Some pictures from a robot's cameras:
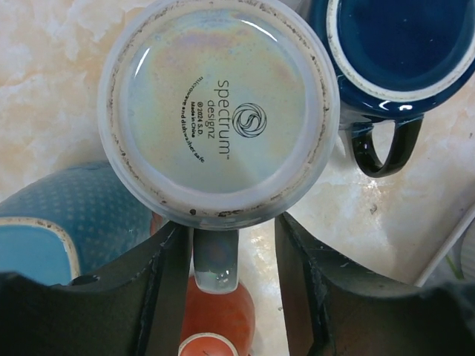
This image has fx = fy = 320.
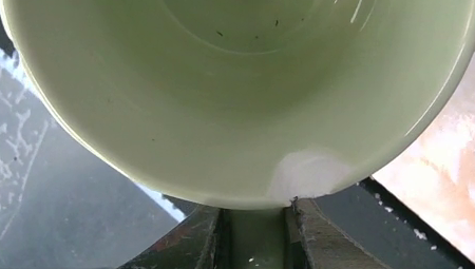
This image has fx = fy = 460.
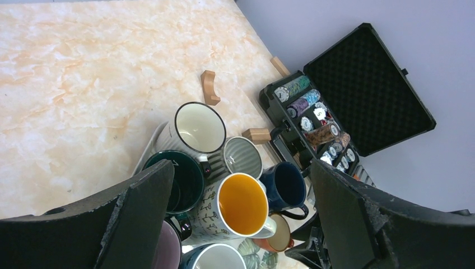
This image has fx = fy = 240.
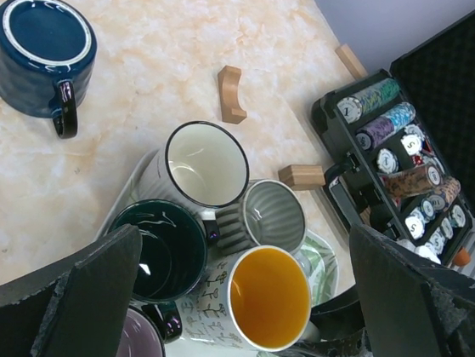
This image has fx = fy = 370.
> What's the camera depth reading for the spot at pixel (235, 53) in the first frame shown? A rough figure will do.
97 millimeters
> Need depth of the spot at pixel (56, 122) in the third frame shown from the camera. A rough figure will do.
351 millimeters
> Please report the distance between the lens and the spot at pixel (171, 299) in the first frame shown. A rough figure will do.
93 millimeters
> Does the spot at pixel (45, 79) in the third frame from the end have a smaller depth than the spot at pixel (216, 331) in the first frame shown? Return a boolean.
True
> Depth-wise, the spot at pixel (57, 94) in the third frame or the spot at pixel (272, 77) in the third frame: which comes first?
The spot at pixel (57, 94) in the third frame
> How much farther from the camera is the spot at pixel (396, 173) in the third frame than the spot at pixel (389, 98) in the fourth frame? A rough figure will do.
142 millimeters
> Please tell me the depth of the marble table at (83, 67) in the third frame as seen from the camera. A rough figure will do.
406 millimeters
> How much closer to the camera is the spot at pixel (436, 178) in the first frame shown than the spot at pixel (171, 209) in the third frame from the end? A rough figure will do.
119 millimeters
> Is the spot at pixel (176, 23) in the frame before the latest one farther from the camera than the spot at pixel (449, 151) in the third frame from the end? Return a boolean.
True
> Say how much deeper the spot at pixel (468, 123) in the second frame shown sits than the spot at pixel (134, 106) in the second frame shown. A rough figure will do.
115 millimeters
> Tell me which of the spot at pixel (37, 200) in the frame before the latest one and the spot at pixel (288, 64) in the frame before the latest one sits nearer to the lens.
The spot at pixel (37, 200) in the frame before the latest one
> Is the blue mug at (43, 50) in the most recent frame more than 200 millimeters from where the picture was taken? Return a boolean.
True
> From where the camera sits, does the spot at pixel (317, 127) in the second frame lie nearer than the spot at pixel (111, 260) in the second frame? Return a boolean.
True
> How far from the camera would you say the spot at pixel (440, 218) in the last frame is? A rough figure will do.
611 millimeters
